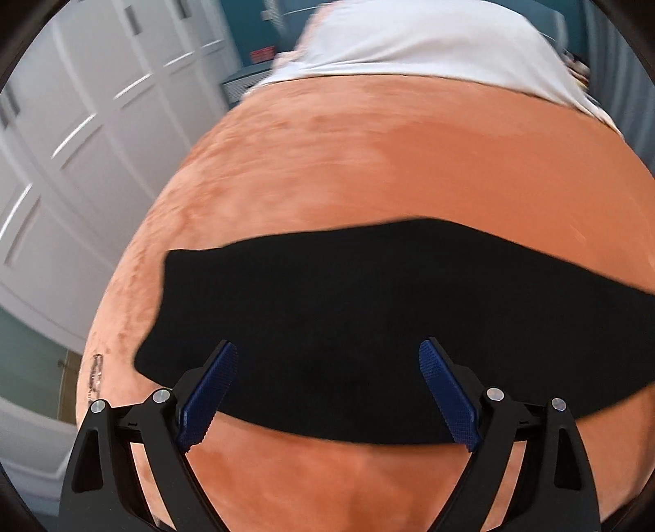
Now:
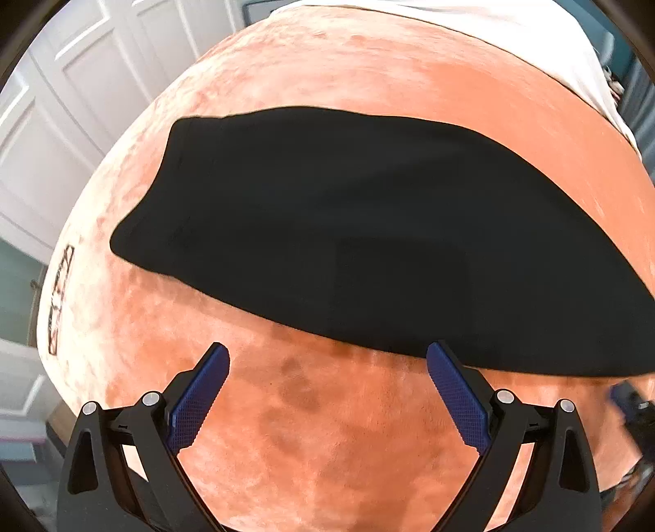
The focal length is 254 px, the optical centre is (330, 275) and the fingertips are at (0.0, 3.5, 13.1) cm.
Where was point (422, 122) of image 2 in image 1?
[376, 227]
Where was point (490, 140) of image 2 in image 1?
[445, 221]
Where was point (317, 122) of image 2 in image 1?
[284, 244]
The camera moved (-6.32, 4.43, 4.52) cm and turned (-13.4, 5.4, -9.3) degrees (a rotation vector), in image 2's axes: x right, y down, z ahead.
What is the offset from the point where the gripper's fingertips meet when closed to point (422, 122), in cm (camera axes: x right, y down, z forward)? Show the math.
Match in image 1: (376, 227)
Lens distortion: too large to triangulate
Estimated depth ≈ 19.3 cm
Right of the camera ≈ 8.5 cm
Down from the camera ≈ -14.2 cm
Offset = (right, down, depth) - fingertips = (8.5, -14.2, 19.3) - (0.0, 3.5, 13.1) = (8.5, -17.7, 6.2) cm
Between the fingers? no
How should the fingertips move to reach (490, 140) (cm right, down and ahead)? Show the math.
Match in image 1: (445, 221)
Lens distortion: too large to triangulate
Estimated depth ≈ 19.4 cm
Right of the camera ≈ 16.4 cm
Down from the camera ≈ -13.8 cm
Offset = (right, down, depth) - fingertips = (16.4, -13.8, 19.4) - (0.0, 3.5, 13.1) = (16.4, -17.3, 6.3) cm
Between the fingers? no
